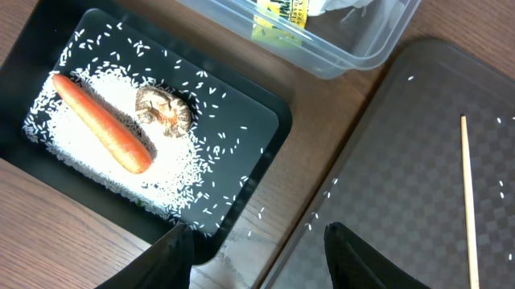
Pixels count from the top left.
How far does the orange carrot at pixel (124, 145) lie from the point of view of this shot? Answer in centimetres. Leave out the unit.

26.1

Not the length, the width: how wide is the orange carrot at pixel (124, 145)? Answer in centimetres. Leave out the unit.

2.4

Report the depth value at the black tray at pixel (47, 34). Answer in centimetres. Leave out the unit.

26.9

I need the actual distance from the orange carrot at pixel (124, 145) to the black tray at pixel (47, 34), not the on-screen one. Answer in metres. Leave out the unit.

0.143

